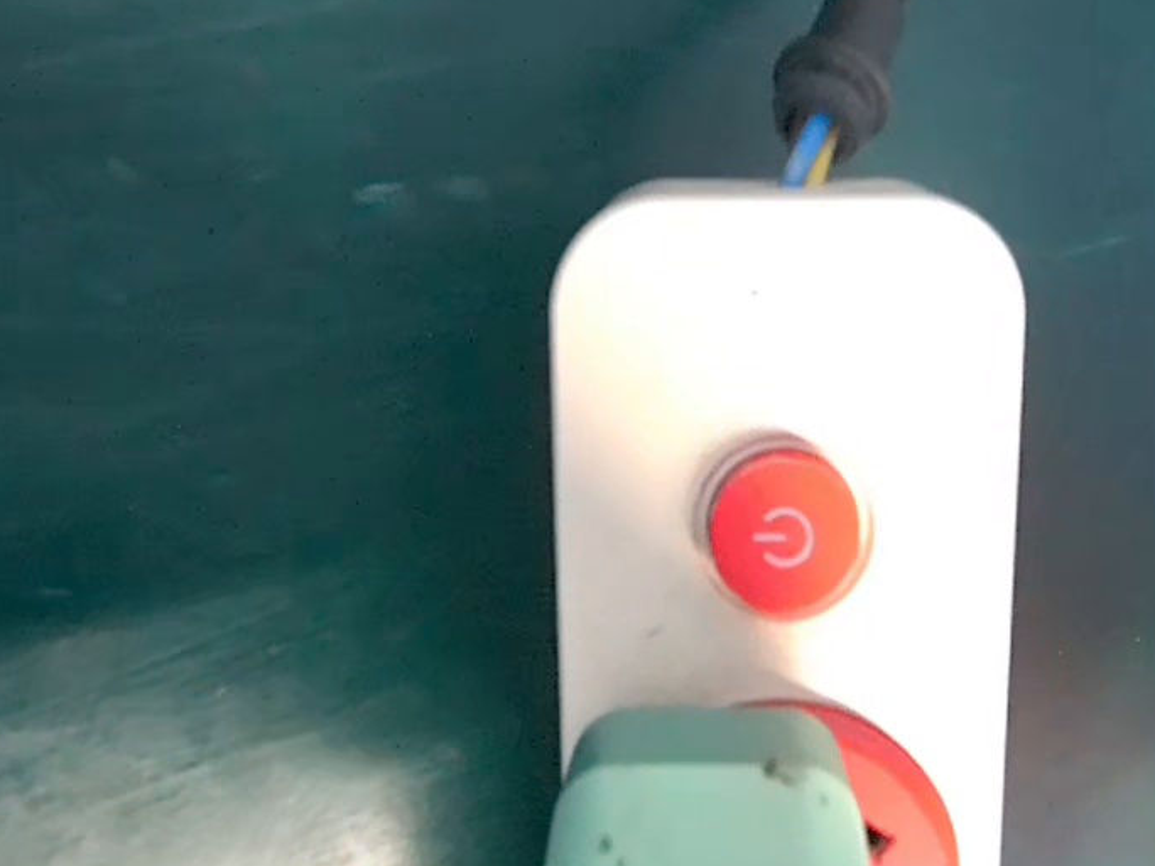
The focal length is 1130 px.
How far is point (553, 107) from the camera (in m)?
0.130
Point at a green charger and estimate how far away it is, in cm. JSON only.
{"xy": [703, 865], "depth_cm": 8.3}
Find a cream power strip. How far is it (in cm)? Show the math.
Pixel: (782, 326)
Endpoints: (557, 596), (1011, 617)
Span in the image = √((1011 - 557)² + (617 - 596)²) = 454 px
Physical span ≈ 4.5 cm
Depth = focal length · physical span / span in the image = 1130 · 4.5 / 454 = 11.2 cm
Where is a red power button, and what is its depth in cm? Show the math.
Pixel: (782, 525)
Endpoints: (740, 454), (826, 611)
Span in the image = √((826 - 740)² + (611 - 454)²) = 179 px
Physical span ≈ 1.6 cm
Depth = focal length · physical span / span in the image = 1130 · 1.6 / 179 = 10.1 cm
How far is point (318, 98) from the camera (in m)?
0.114
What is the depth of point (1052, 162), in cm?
18.6
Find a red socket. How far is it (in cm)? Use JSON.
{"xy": [921, 839], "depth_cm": 10.7}
